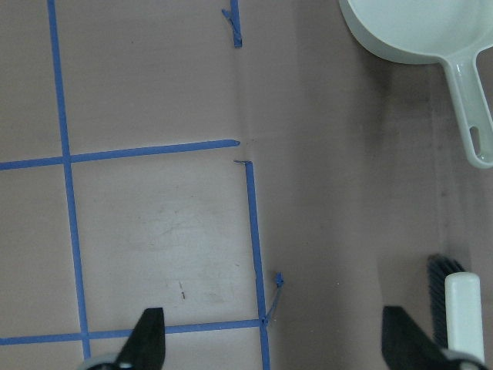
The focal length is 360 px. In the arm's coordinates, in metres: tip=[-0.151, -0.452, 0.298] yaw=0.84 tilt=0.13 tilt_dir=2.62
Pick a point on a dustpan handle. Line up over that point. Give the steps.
Dustpan handle: at (473, 115)
Spot straight below the gripper: (266, 234)
Gap right in the image ~ 0.219 m
Gap up in the image ~ 0.132 m
Image right, in the arm's axes = (cos(yaw), sin(yaw)) = (cos(0.84), sin(0.84)) = (0.667, 0.745)
Image up, in the arm's axes = (-sin(yaw), cos(yaw)) = (-0.745, 0.667)
Move = gap right * image right + gap up * image up = 0.219 * (0.667, 0.745) + 0.132 * (-0.745, 0.667) = (0.048, 0.251) m
Target = tip + move = (-0.151, -0.452) + (0.048, 0.251) = (-0.103, -0.201) m
Length of the move = sqrt(0.048**2 + 0.251**2) = 0.256 m
Already lined up (within 0.02 m)? 0.256 >= 0.02, so no
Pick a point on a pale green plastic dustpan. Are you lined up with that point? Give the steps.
Pale green plastic dustpan: at (445, 32)
Spot straight below the gripper: (266, 234)
Gap right in the image ~ 0.229 m
Gap up in the image ~ 0.251 m
Image right, in the arm's axes = (cos(yaw), sin(yaw)) = (cos(0.84), sin(0.84)) = (0.667, 0.745)
Image up, in the arm's axes = (-sin(yaw), cos(yaw)) = (-0.745, 0.667)
Move = gap right * image right + gap up * image up = 0.229 * (0.667, 0.745) + 0.251 * (-0.745, 0.667) = (-0.034, 0.338) m
Target = tip + move = (-0.151, -0.452) + (-0.034, 0.338) = (-0.185, -0.114) m
Length of the move = sqrt((-0.034)**2 + 0.338**2) = 0.340 m
Lined up (within 0.02 m)? 0.340 >= 0.02, so no
